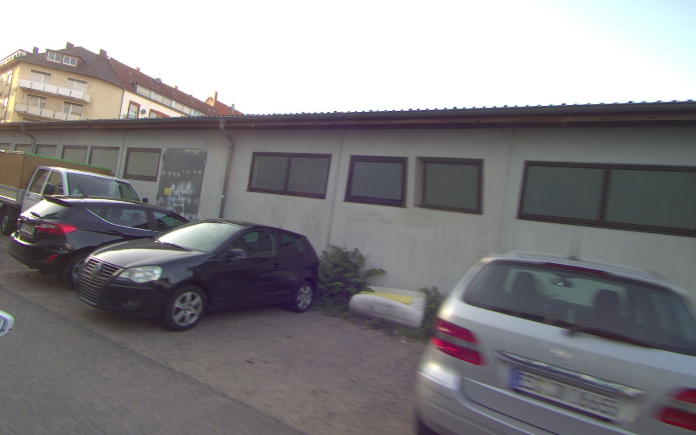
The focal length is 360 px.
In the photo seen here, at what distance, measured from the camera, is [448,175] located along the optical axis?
7049 mm

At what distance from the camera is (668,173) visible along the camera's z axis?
550cm

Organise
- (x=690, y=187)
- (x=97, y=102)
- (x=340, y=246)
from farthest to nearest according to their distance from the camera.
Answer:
(x=97, y=102) > (x=340, y=246) > (x=690, y=187)

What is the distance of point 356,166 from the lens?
26.2 feet

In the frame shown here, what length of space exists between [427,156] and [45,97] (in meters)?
53.9

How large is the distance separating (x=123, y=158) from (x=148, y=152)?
1.37m

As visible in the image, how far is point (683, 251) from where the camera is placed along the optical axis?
210 inches

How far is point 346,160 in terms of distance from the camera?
8179 millimetres

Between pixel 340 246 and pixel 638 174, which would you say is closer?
pixel 638 174

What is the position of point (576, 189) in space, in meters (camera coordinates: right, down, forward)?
(3.85, -0.63, 6.07)

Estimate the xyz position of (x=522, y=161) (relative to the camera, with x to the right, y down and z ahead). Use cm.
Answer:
(312, -113, 643)

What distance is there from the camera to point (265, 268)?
5577 mm

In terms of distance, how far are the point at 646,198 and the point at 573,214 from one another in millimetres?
995

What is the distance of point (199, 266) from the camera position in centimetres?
464

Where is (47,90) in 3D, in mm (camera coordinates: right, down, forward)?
(-35408, -15382, 41903)

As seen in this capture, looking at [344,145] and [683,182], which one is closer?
[683,182]

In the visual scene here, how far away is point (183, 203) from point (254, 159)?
286 centimetres

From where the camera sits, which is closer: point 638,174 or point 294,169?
point 638,174

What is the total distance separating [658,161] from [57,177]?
1223 cm

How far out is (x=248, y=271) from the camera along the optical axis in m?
5.30

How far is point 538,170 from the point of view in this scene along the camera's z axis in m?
6.34

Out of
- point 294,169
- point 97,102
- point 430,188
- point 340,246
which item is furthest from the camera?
point 97,102

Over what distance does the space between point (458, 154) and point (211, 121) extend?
21.5 feet
